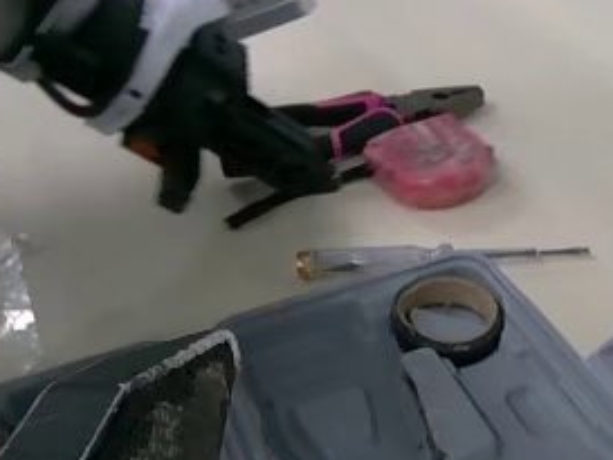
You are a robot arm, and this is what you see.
Say whether point (328, 346) is located less than 20 centimeters from the camera that shot this. Answer yes or no. No
Could you work out the distance between point (328, 346) and point (367, 292), in centimeters? No need to be exact. Tell me briefly. It's about 3 centimeters.
Point (407, 79) — depth, in centimeters? No need to be exact. Tell me briefly. 54 centimeters from the camera.
Does point (488, 221) lie beyond 100 centimeters of the camera? Answer yes or no. No
